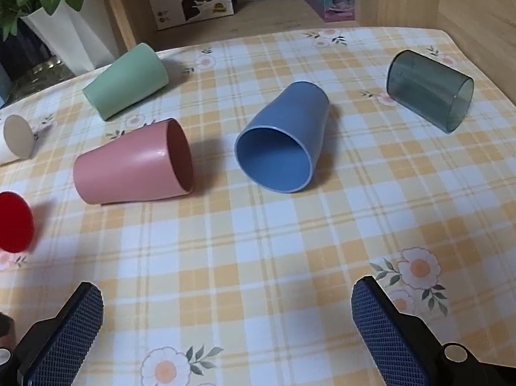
Please work out how wide the blue cup located at column 279, row 146 is. I need it in mm. Leave out the unit.
64

Longest visible extent of the pink cup located at column 148, row 163 (mm)? Leave out the unit.
118

How much jaw opening does the pink cup located at column 148, row 163 require (mm)? Leave out the unit.
63

